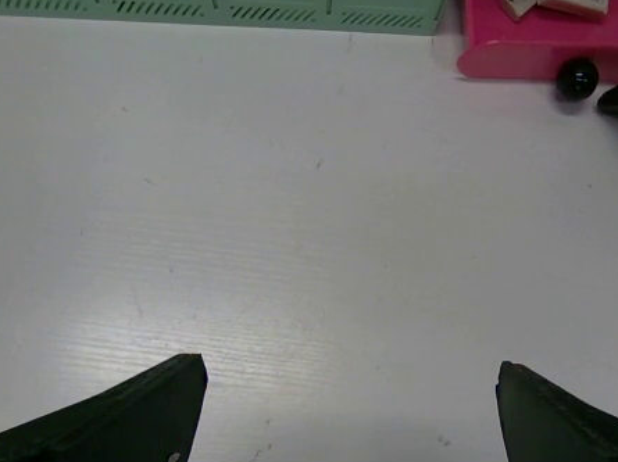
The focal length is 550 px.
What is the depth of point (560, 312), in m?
0.39
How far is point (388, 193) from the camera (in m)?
0.39
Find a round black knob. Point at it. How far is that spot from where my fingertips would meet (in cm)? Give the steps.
Where the fingertips would meet: pixel (347, 371), depth ≈ 14.9 cm
Round black knob: pixel (574, 78), depth ≈ 39.6 cm
Forward = object depth - fingertip depth = 39.6 - 14.9 = 24.7 cm
Right of the fingertips ≈ 15.6 cm
Down from the fingertips ≈ -18.6 cm
Straight-line distance = sqrt(forward^2 + right^2 + down^2) = sqrt(24.7^2 + 15.6^2 + (-18.6)^2) = 34.6 cm
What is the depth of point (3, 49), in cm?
37.5
